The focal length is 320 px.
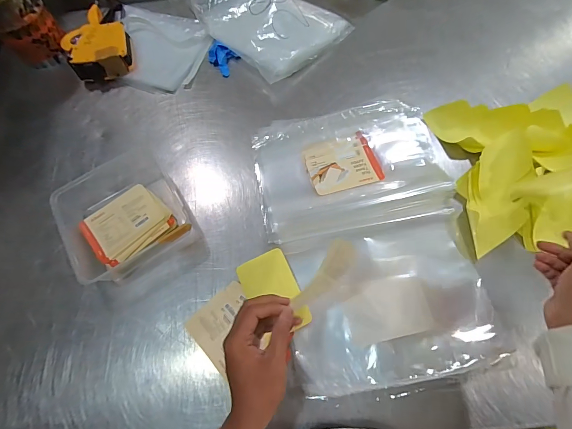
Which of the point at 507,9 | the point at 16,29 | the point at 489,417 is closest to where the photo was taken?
the point at 489,417

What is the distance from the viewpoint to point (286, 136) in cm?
61.2

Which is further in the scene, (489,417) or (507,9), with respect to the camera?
(507,9)

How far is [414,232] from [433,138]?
20.6 cm

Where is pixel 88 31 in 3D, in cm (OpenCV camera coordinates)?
(-46.6, -43.4, 72.6)

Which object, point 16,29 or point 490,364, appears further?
point 16,29

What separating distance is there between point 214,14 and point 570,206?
2.646 ft

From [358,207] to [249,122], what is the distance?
29.1 centimetres

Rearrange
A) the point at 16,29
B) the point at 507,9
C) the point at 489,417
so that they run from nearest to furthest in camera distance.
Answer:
the point at 489,417, the point at 16,29, the point at 507,9

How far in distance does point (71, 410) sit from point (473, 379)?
23.71 inches

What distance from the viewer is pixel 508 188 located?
0.559 meters

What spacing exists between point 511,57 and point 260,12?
22.95 inches

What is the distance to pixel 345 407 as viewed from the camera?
1.510ft

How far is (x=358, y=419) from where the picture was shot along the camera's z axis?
0.460m

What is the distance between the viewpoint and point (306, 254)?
0.545 meters

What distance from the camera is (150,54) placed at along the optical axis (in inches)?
29.30

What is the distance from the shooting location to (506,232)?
54.9cm

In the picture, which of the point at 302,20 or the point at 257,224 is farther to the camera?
the point at 302,20

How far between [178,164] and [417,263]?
0.487 m

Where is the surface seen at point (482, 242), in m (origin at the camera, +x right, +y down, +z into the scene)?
(0.327, 0.046, 0.534)

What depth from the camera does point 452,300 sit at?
0.516m

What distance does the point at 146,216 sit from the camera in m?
0.575

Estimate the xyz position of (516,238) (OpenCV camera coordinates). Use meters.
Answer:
(0.392, 0.040, 0.548)
